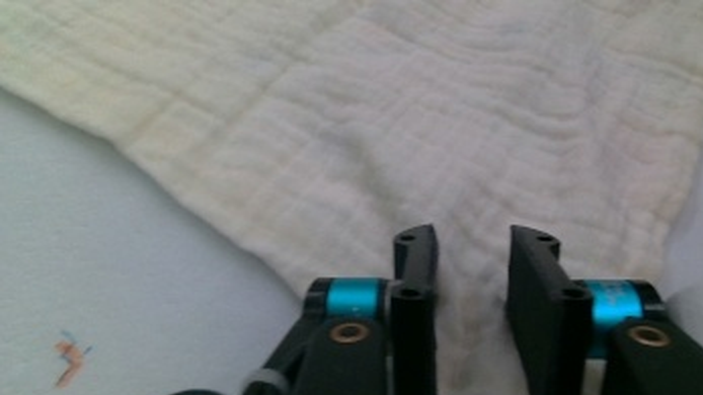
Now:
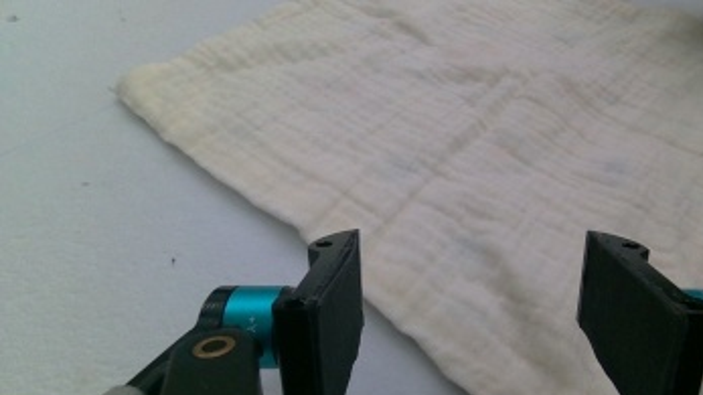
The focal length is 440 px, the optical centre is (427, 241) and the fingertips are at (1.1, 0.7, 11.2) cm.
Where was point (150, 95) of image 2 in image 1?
out of view
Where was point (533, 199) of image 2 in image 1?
[413, 80]
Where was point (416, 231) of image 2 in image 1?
[265, 130]
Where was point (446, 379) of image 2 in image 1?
[300, 299]
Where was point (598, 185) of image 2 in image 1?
[493, 53]
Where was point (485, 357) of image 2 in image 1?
[345, 268]
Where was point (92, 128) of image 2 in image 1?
out of view
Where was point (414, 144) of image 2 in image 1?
[269, 27]
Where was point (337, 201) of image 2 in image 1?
[166, 103]
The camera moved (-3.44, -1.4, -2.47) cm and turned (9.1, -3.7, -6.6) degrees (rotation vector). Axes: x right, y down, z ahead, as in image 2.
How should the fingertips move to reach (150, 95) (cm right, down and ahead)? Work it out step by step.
Same point in image 1: out of view, so can't triangulate
Estimated depth ≈ 21.4 cm
Right of the camera ≈ -13.6 cm
Down from the camera ≈ -7.2 cm
Offset = (right, down, depth) − fingertips = (-13.6, -7.2, 21.4) − (1.1, 0.7, 11.2) = (-14.7, -7.9, 10.2) cm
Would closing now pinch that exact spot? no
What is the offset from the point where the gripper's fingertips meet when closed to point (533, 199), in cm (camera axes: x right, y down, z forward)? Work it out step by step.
Same point in image 1: (413, 80)
Lens distortion: small
Corrected for the turn = (413, 80) rotated by (-9.1, 3.7, 6.6) degrees = (455, 156)
Shift in x = 455 − 533 = -78 px
Pixels from centre = 455 − 427 = 28 px
Depth = (focal length × move right − pixels from centre × move ahead) / shift = (440 × (-3.44) − 28 × (-2.47)) / (-78) = (-1513.6 − (-69.16)) / (-78) = -1444.44 / (-78) = 18.5 cm
Right of the camera = (x − centre x) × depth / focal length = (533 − 427) × 18.5 / 440 = 4.5 cm
Down from the camera = (y − centre y) × depth / focal length = (199 − 241) × 18.5 / 440 = -1.8 cm
Offset = (right, down, depth) − fingertips = (4.5, -1.8, 18.5) − (1.1, 0.7, 11.2) = (3.4, -2.5, 7.3) cm
Would closing now pinch that exact spot? no
